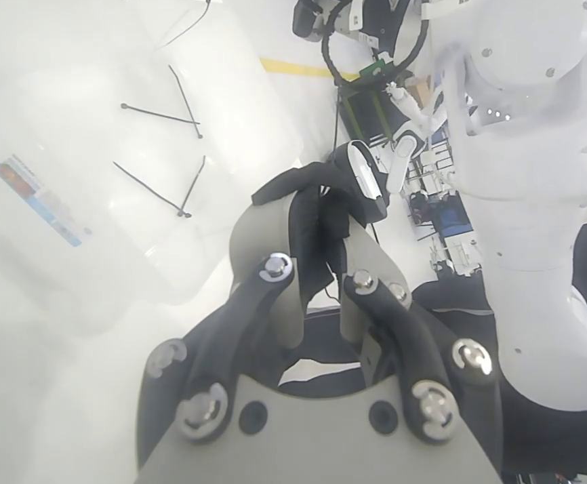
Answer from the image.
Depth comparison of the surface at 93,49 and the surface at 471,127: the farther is the surface at 93,49.
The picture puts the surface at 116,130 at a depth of 31 cm.
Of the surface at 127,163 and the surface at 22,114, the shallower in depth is the surface at 22,114.
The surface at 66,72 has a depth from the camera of 28 cm.
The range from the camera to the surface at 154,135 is 34 cm.
